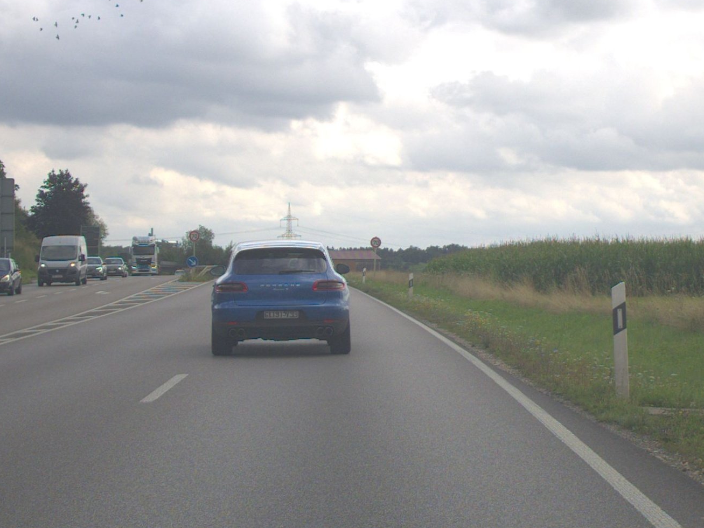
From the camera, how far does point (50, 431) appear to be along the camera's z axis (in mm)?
14664

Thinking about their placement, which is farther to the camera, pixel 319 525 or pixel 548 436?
pixel 548 436

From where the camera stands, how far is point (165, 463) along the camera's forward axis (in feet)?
41.0

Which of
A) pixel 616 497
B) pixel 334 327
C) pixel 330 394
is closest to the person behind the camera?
pixel 616 497

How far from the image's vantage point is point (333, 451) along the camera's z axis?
12.8 m

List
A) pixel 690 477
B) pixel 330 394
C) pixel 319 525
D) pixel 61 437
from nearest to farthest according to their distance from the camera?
pixel 319 525 → pixel 690 477 → pixel 61 437 → pixel 330 394

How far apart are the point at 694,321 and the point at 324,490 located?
66.0ft

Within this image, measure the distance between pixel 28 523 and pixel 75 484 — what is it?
65.6 inches

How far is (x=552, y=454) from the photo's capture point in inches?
500

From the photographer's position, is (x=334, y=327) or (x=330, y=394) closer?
(x=330, y=394)

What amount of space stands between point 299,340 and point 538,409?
353 inches

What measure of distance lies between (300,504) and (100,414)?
249 inches

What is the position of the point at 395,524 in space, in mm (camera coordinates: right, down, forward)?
(228, 1349, 9625)

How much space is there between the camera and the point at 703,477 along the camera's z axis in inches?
453

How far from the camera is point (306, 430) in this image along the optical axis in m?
14.5

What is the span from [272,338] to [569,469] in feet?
42.6

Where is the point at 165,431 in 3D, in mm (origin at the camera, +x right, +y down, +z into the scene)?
(-1468, 1305, 14543)

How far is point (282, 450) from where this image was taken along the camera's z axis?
13.1 m

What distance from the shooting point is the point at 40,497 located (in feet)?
35.7

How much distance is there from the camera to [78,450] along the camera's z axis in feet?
43.8

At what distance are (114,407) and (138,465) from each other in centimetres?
469

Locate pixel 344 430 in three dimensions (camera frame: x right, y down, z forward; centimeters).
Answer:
(-6, 130, 1448)

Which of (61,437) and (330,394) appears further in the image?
(330,394)
